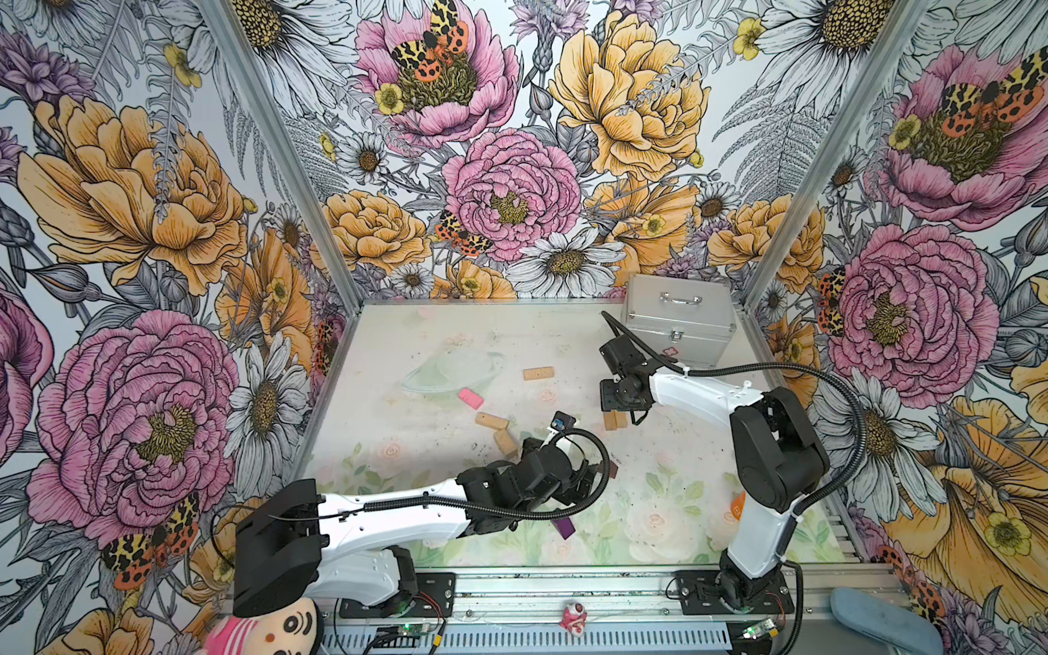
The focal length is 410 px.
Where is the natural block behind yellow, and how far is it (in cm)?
(535, 373), 105.9 cm
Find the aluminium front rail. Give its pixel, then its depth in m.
(691, 605), 0.741 m
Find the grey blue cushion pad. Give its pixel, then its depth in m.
(873, 616), 0.710 m
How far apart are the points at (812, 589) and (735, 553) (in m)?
0.277
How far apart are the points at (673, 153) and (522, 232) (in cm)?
40.5
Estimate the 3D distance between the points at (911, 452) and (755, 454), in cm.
48.3
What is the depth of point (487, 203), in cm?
102.7
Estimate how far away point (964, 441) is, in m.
0.656
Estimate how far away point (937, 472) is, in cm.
70.1
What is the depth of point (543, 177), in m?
0.979
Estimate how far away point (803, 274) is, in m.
1.040
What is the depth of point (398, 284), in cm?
123.4
